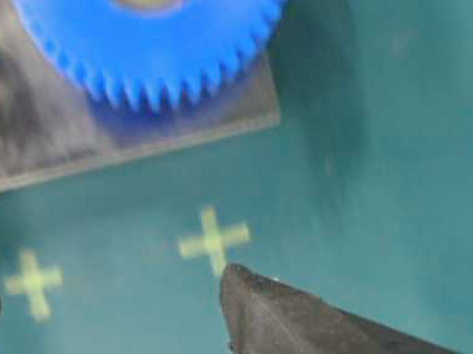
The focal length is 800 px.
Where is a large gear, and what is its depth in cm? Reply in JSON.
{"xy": [129, 51], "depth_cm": 23.6}
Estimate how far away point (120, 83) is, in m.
0.24
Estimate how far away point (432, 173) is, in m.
0.31
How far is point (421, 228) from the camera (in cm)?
30.6
